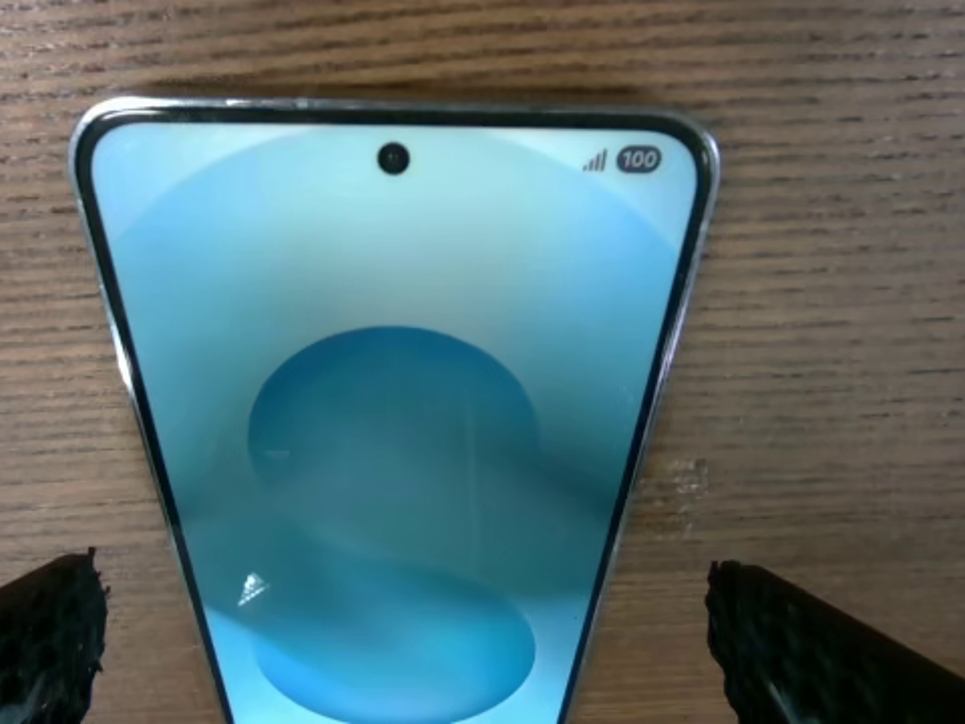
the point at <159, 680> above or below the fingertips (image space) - below
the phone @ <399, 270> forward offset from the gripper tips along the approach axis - 0.005 metres
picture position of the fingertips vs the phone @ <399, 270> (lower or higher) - lower
